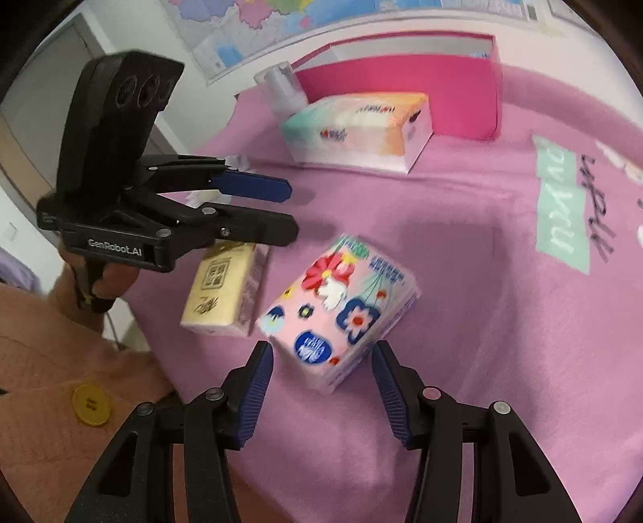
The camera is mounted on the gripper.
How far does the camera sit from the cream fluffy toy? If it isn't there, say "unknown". unknown
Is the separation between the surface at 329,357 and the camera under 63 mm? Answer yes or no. no
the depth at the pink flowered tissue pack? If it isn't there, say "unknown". roughly 120 mm
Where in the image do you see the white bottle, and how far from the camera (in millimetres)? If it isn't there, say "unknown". 283,89, 208 mm
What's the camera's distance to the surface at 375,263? roughly 126 mm
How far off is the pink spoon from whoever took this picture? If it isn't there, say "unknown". unknown
